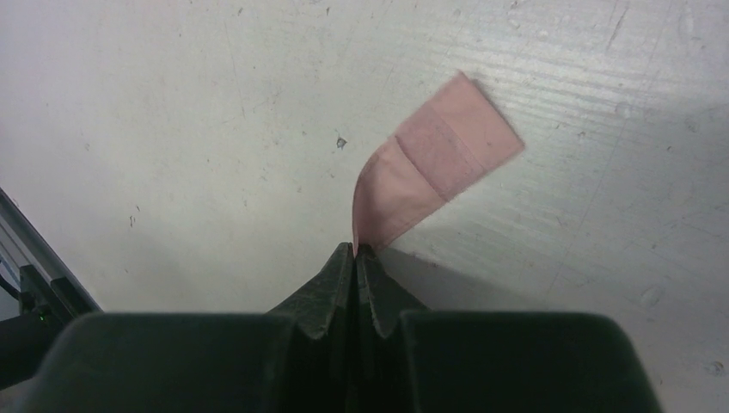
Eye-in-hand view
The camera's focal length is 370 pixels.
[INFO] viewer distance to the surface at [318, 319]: 0.075 meters
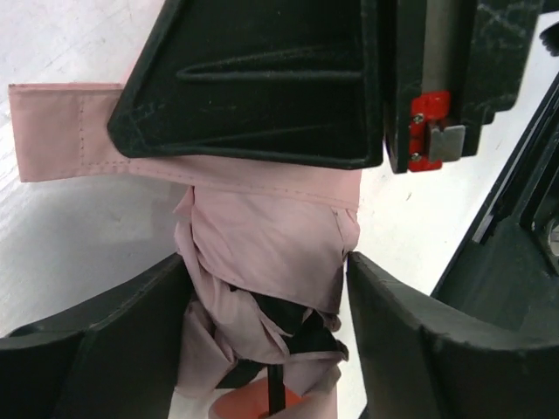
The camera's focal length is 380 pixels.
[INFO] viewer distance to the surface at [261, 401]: 0.136 meters
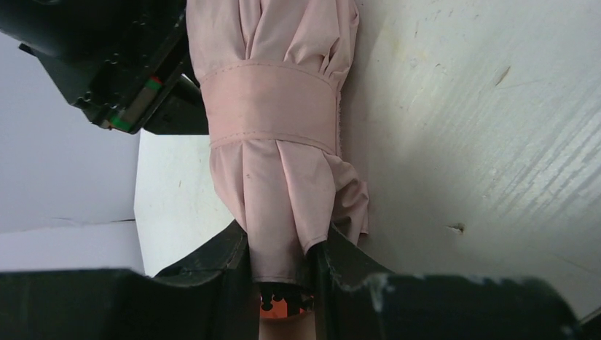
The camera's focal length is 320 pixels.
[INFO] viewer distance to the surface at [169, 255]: 0.507 meters
